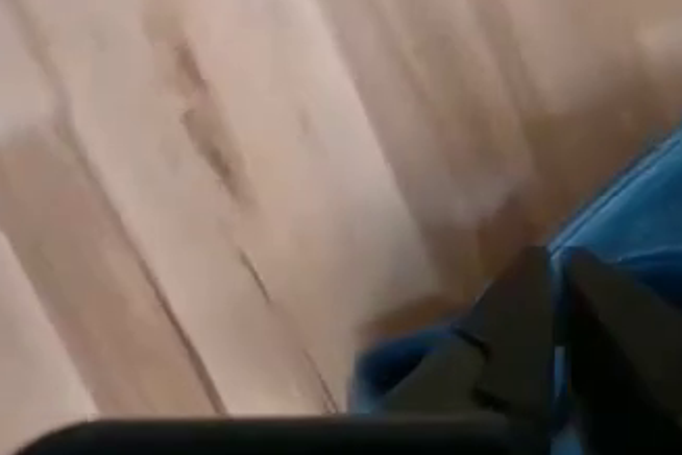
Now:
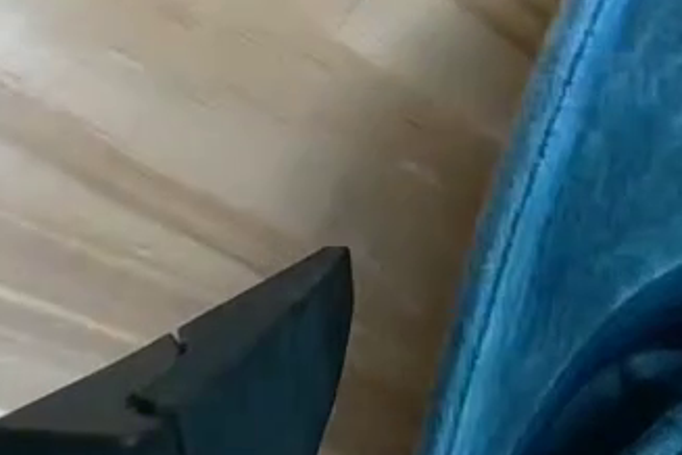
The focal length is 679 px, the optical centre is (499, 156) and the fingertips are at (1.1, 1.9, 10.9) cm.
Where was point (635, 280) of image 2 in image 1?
out of view
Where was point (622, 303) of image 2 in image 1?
out of view
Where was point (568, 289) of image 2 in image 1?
[664, 213]
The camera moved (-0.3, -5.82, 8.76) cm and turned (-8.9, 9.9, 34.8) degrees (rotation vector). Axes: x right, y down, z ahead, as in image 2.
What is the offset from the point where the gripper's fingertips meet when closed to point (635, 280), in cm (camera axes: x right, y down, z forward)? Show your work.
Match in image 1: out of view, so can't triangulate
Depth: about 12.8 cm
Right of the camera = (x - centre x) * depth / focal length = (635 - 499) * 12.8 / 679 = 2.6 cm
Down from the camera = (y - centre y) * depth / focal length = (280 - 156) * 12.8 / 679 = 2.3 cm
From the fingertips = (right, down, depth) - fingertips = (2.6, 2.3, 12.8) - (1.1, 1.9, 10.9) = (1.5, 0.4, 1.9) cm
Between the fingers? no
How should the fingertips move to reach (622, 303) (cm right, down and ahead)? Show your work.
Match in image 1: out of view, so can't triangulate
Depth: about 12.8 cm
Right of the camera = (x - centre x) * depth / focal length = (622 - 499) * 12.8 / 679 = 2.3 cm
Down from the camera = (y - centre y) * depth / focal length = (303 - 156) * 12.8 / 679 = 2.8 cm
From the fingertips = (right, down, depth) - fingertips = (2.3, 2.8, 12.8) - (1.1, 1.9, 10.9) = (1.2, 0.9, 1.9) cm
Between the fingers? maybe
